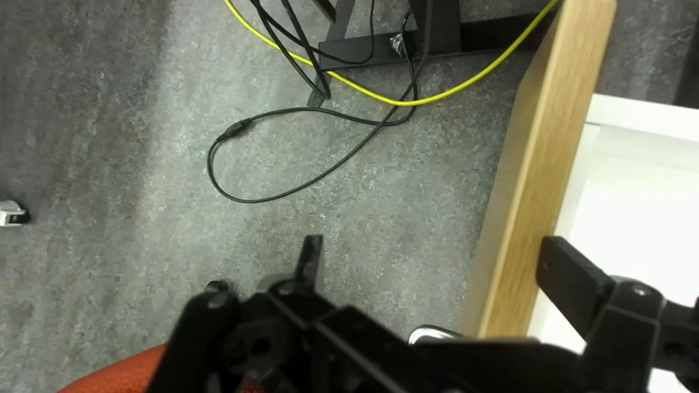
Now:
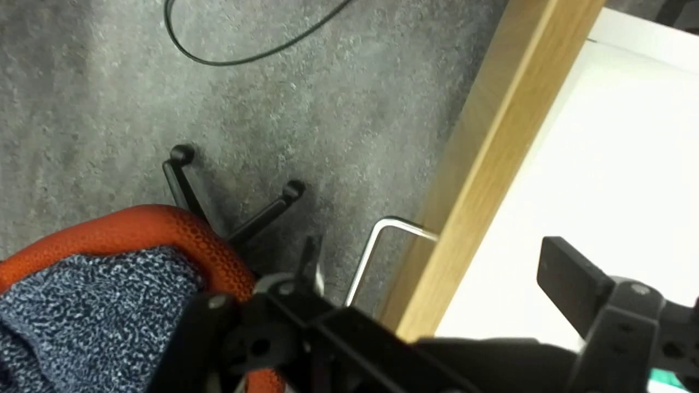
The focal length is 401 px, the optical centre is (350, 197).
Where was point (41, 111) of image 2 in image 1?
[90, 256]
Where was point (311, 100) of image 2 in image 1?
[340, 228]
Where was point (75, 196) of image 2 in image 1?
[109, 340]
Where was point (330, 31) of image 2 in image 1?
[355, 164]
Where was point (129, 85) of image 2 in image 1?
[171, 227]
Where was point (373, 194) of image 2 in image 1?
[411, 322]
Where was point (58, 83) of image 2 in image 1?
[109, 229]
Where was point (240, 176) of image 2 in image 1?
hidden
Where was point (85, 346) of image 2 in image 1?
out of view
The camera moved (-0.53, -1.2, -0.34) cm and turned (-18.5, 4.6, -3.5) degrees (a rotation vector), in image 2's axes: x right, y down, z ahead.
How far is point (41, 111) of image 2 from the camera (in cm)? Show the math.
In image 1: (90, 256)
Lens distortion: small
Corrected for the turn = (90, 256) rotated by (18.5, -4.6, 3.5) degrees = (39, 107)
Shift in y = 107 - 111 = -4 px, too small to triangulate
Depth by eye: about 125.7 cm
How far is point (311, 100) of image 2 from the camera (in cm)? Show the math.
In image 1: (340, 228)
Lens distortion: small
Corrected for the turn = (340, 228) rotated by (18.5, -4.6, 3.5) degrees = (309, 95)
Shift in y = 95 - 100 = -5 px, too small to triangulate
Depth by eye: about 103.1 cm
